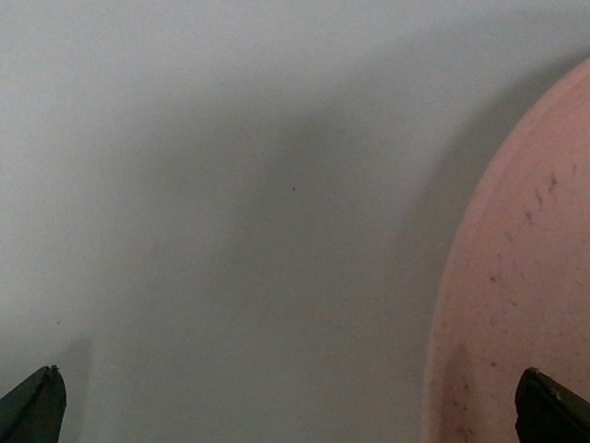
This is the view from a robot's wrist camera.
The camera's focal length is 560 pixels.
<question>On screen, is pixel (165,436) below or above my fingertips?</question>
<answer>below</answer>
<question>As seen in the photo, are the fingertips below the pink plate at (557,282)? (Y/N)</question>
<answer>Y</answer>
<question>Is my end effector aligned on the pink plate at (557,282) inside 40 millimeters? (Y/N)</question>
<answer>N</answer>
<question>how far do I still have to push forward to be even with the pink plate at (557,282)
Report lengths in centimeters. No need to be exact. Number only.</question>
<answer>3</answer>
